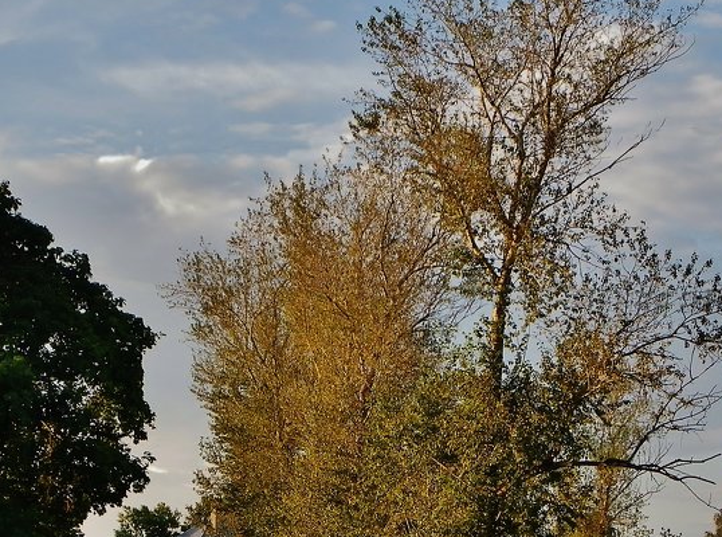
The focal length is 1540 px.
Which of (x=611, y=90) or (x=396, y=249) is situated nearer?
(x=611, y=90)

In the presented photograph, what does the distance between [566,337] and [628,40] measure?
650 cm

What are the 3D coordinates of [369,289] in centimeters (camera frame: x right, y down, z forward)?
(24, 57, 4187)

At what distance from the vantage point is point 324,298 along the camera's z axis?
1650 inches

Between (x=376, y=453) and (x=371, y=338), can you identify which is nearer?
(x=376, y=453)

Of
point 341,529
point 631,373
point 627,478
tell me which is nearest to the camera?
point 631,373

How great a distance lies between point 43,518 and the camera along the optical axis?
37.4 m

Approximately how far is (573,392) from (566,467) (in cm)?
159

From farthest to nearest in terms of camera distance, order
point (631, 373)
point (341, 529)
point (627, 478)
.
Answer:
point (627, 478) → point (341, 529) → point (631, 373)

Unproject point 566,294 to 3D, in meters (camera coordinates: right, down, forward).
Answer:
(4.38, 0.56, 32.68)

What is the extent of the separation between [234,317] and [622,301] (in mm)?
20791

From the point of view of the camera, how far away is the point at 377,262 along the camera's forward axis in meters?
42.2

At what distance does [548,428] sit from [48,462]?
12256 mm

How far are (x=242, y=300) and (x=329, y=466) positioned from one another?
1081cm

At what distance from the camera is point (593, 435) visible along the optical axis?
3284cm

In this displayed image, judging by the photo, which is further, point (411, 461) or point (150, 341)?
point (150, 341)

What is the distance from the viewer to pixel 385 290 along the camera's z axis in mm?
41875

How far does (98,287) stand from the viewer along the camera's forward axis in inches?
1561

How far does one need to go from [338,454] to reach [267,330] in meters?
8.84

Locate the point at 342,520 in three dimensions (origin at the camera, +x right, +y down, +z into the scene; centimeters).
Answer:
(-47, 648, 3925)

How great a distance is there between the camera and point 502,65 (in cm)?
3386

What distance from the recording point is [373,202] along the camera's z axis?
4228 centimetres

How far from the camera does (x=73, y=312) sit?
3744 centimetres
